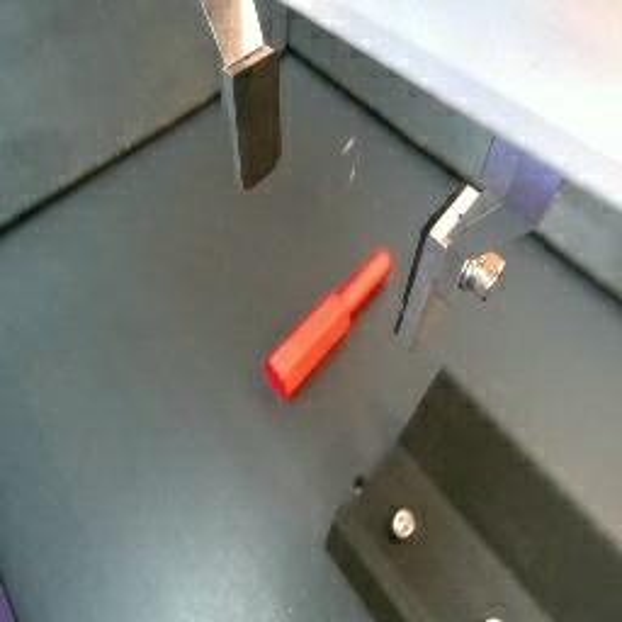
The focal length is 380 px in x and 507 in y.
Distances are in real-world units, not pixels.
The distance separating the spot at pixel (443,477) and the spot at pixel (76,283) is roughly 0.250m.
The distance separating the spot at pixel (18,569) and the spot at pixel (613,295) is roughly 0.381m.
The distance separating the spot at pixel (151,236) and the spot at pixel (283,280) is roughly 0.101m.
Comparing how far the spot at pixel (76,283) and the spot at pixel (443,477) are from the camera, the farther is the spot at pixel (76,283).
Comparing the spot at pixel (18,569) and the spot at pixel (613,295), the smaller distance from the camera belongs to the spot at pixel (18,569).
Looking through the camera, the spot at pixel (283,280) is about 0.265m away.
